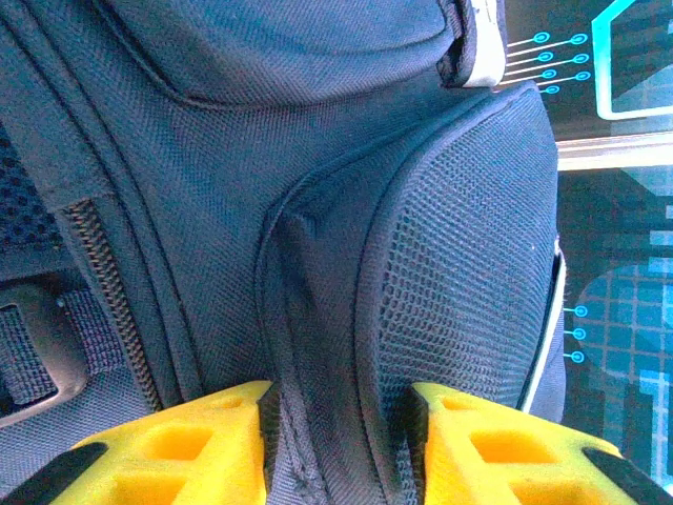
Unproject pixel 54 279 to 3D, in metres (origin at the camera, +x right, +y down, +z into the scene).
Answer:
(-0.065, 0.006, 0.093)

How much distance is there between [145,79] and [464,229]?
8.4 centimetres

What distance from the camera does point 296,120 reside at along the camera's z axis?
0.100 metres

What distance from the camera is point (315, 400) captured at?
9.5cm

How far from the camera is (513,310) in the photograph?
13.5 centimetres

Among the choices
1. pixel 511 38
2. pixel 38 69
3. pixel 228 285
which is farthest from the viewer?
pixel 511 38

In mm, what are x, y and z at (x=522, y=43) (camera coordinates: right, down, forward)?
(236, -265, 516)

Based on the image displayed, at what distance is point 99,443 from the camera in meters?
0.064

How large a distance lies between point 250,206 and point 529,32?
0.544m

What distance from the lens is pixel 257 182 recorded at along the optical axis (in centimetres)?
9.5

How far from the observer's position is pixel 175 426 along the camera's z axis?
0.071 meters

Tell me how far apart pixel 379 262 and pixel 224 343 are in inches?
1.52

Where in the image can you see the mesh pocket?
[463, 274]

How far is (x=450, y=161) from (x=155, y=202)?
7.3 centimetres

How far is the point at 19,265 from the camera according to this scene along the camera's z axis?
8.7 centimetres

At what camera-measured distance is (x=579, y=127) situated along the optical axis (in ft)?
2.155

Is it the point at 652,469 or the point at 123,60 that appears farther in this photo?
the point at 652,469

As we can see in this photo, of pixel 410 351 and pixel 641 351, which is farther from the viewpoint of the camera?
pixel 641 351
